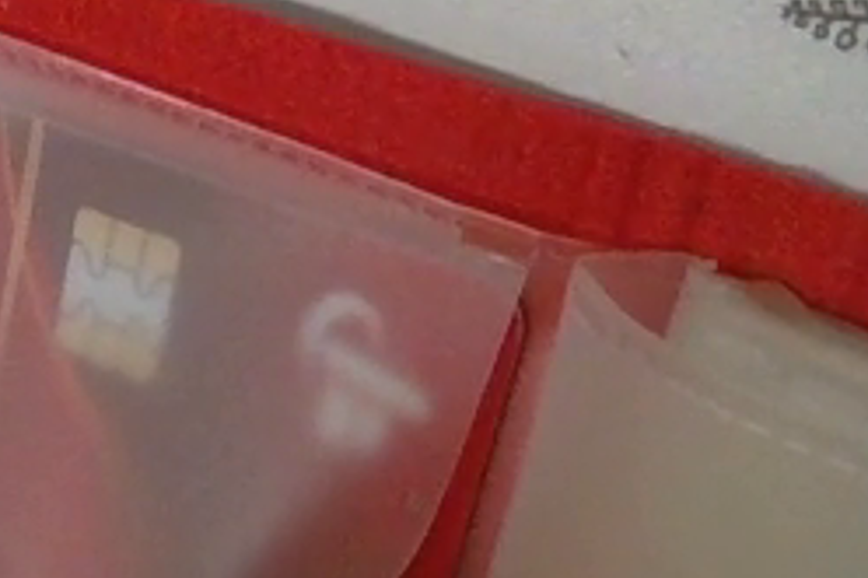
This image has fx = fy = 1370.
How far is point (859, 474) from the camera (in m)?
0.073
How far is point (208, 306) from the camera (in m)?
0.092
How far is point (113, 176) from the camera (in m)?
0.094
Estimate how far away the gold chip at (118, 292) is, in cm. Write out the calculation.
Physical size ≈ 1.1 cm
Edge pixels: (103, 368), (132, 224)
Size in the image = √((132 - 103)² + (368 - 224)²) = 147 px
Depth = focal length · physical size / size in the image = 1370 · 1.1 / 147 = 10.3 cm
